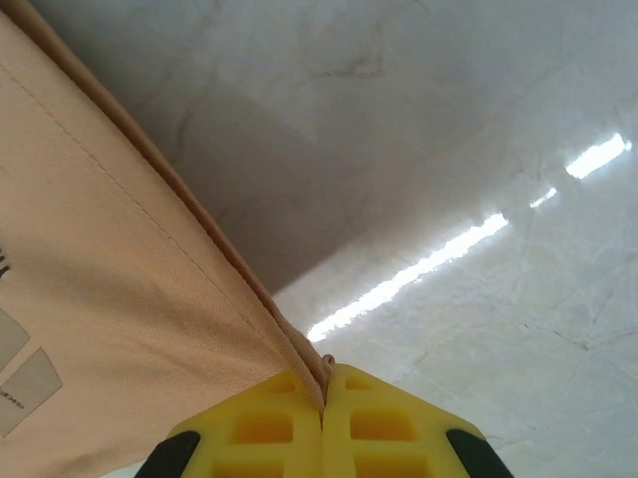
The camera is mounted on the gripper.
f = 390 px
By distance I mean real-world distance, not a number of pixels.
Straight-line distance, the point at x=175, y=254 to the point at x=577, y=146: 11.4cm.
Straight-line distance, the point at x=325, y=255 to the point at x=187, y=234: 4.3cm.
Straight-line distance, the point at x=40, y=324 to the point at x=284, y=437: 13.0cm.
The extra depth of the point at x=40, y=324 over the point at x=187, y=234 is 3.1cm.
